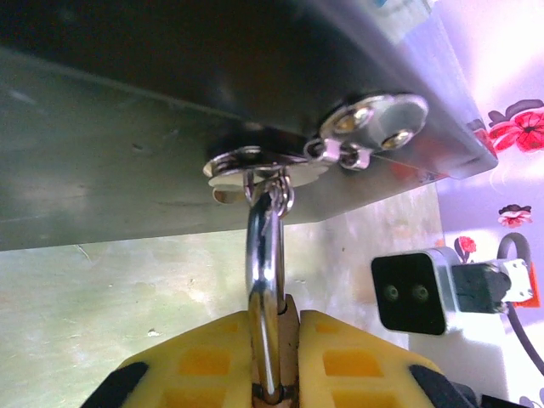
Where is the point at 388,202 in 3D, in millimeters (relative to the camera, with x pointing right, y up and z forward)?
(125, 1, 357)

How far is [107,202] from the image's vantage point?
0.248 feet

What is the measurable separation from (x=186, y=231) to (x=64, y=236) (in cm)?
4.9

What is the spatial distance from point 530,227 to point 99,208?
0.632 m

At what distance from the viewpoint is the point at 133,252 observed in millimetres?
127

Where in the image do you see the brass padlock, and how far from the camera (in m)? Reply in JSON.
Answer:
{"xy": [292, 333], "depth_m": 0.078}

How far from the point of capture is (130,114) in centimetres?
4.6

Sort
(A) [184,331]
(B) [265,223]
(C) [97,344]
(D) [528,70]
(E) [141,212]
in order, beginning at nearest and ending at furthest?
(B) [265,223], (E) [141,212], (C) [97,344], (A) [184,331], (D) [528,70]

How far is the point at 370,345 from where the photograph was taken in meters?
0.070

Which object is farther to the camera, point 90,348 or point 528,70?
point 528,70

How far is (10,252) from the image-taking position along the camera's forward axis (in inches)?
3.84

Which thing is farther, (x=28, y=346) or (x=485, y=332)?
(x=485, y=332)

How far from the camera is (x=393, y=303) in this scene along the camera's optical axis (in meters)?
0.180

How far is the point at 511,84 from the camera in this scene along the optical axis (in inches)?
21.49

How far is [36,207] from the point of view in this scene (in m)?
0.069

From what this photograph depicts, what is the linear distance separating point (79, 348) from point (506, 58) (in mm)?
698

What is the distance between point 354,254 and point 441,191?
1.353 ft

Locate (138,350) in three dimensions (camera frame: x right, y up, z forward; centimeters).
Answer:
(-4.9, -5.5, 12.3)
